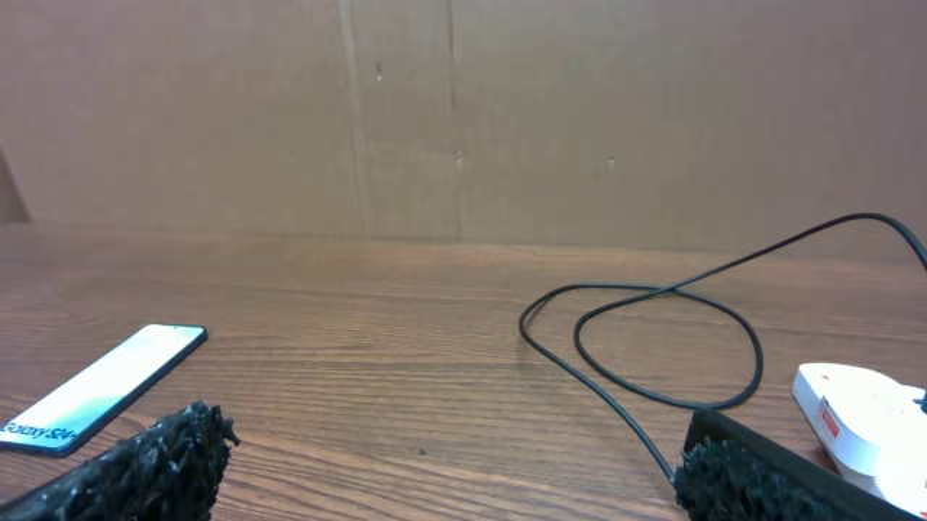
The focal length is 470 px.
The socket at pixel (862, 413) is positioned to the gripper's right.
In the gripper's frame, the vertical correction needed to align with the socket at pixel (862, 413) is 0.12 m down.
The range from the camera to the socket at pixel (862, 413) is 0.27 m.
